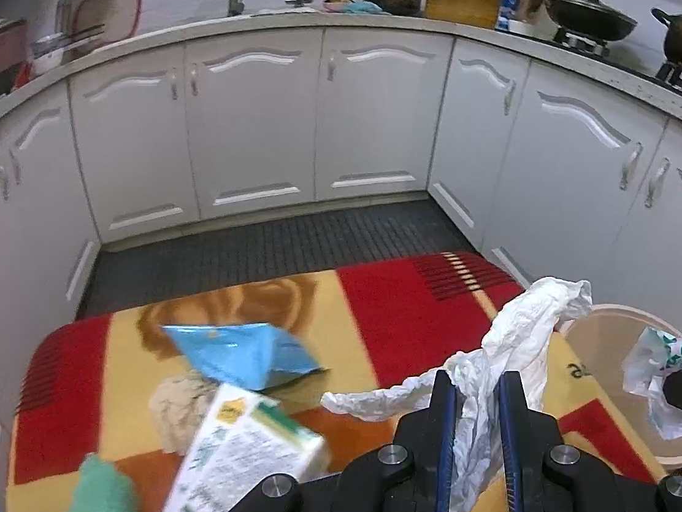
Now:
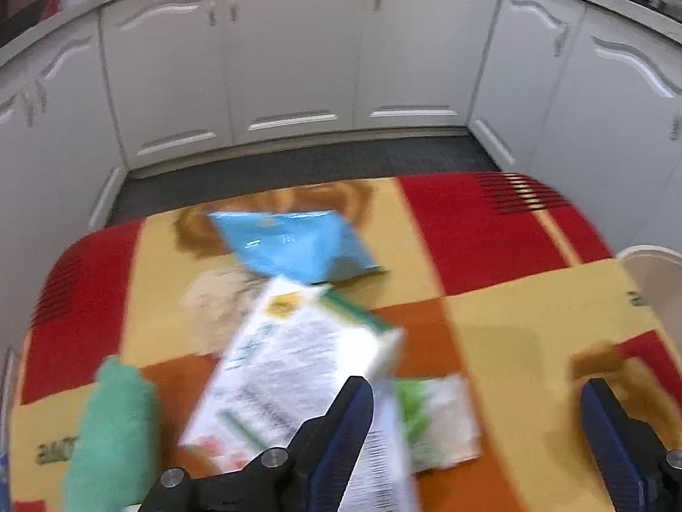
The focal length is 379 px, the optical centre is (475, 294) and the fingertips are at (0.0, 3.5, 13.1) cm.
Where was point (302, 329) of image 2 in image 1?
[244, 437]
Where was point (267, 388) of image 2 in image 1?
[218, 489]
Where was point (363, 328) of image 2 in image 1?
[289, 439]
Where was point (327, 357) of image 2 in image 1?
[263, 463]
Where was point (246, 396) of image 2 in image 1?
[203, 494]
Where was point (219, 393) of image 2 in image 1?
[182, 490]
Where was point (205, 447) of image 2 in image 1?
out of view
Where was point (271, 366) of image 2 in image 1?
[221, 469]
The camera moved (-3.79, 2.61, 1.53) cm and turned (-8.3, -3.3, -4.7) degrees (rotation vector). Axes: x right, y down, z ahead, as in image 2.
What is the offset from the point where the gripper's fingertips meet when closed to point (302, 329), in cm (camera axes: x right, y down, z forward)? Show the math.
Same point in image 1: (244, 437)
Lens distortion: too large to triangulate
Estimated depth: about 16.2 cm
Right of the camera: about -8.1 cm
Down from the camera: about 1.6 cm
Offset = (right, down, depth) - fingertips = (-8.1, 1.6, 16.2) - (0.0, 3.5, 13.1) = (-8.1, -1.9, 3.1) cm
If I closed now, would that point be between the fingertips? no
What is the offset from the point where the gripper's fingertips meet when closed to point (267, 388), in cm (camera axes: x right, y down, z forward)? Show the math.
Same point in image 1: (218, 489)
Lens distortion: too large to triangulate
Estimated depth: about 14.2 cm
Right of the camera: about -9.0 cm
Down from the camera: about 4.1 cm
Offset = (right, down, depth) - fingertips = (-9.0, 4.1, 14.2) - (0.0, 3.5, 13.1) = (-9.0, 0.6, 1.1) cm
If I closed now, would that point be between the fingertips? no
